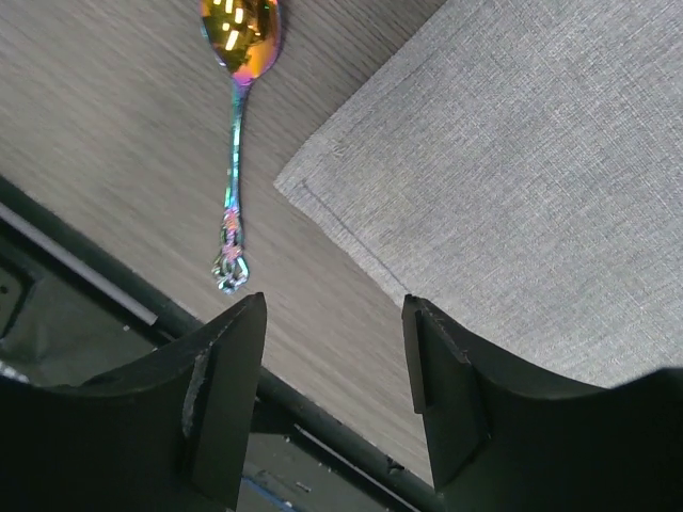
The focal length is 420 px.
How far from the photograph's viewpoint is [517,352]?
0.221 m

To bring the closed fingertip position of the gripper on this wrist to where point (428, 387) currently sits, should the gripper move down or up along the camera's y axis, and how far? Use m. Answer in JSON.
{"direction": "down", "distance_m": 0.020}

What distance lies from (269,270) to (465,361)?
6.14 inches

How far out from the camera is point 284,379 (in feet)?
0.855

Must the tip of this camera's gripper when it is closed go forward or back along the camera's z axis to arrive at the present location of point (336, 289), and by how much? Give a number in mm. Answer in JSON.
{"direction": "forward", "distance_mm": 75}

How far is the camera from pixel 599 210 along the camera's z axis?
7.15 inches

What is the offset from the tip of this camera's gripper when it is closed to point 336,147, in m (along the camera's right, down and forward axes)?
(0.000, -0.067, 0.041)

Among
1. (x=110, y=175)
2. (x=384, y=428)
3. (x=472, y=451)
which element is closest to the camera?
(x=472, y=451)

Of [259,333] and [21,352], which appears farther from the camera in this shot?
[21,352]

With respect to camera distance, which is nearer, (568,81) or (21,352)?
(568,81)

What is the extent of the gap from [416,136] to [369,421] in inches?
6.98

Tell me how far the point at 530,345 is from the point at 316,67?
17.3cm

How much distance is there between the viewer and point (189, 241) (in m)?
0.228

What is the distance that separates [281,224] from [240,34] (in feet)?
0.288

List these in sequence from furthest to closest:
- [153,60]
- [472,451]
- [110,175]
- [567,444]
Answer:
[110,175] → [153,60] → [472,451] → [567,444]

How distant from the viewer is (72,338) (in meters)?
0.275

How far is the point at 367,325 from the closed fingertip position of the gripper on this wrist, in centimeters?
8.6

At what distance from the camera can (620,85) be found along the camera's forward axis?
160mm

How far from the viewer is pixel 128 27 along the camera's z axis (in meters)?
0.185

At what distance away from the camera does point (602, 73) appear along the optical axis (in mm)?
160

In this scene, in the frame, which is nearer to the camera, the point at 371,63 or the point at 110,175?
the point at 371,63

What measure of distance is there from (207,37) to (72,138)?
101 millimetres

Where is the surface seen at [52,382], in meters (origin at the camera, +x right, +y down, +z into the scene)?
(-0.207, 0.090, 0.294)

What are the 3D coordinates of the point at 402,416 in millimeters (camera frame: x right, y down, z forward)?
(37, 99, 256)

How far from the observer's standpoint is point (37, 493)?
0.147 feet

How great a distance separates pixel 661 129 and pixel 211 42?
0.182 m

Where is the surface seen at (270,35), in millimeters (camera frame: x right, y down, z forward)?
(-29, -87, 164)
